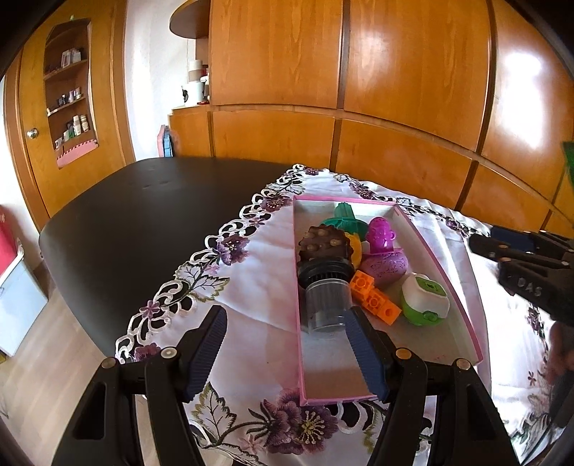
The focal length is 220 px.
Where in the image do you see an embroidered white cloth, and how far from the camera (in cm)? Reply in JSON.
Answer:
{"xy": [258, 265], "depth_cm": 27.3}

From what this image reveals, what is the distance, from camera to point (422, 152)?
433mm

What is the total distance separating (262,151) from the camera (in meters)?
0.591

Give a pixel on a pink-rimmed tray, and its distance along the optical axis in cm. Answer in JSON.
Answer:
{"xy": [423, 258], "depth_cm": 27.0}

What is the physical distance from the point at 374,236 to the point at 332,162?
36.2cm

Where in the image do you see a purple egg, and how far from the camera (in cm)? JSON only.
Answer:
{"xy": [384, 267], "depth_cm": 23.5}

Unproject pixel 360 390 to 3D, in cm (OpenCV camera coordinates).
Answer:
(6.5, 12.1, 15.6)

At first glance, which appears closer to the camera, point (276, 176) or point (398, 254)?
point (398, 254)

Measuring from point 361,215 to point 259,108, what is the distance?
413 mm

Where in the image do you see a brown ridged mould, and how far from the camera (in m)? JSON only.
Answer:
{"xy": [325, 244], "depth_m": 0.230}

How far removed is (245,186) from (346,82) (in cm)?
35.4

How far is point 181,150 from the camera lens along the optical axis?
2.347 feet

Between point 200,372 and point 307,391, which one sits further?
point 307,391

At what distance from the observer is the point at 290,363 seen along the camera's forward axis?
17.9cm

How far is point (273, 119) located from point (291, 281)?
47.1 cm

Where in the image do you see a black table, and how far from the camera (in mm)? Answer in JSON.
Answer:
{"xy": [144, 222], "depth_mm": 351}

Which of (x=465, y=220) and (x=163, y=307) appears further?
(x=465, y=220)

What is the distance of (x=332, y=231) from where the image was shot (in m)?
0.237

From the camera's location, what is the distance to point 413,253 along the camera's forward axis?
289 millimetres

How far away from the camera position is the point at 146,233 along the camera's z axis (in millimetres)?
325

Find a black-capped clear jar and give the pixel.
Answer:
(327, 298)

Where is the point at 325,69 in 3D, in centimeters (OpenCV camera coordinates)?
(9.6, -43.3, 39.1)

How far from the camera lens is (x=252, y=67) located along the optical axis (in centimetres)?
43.0
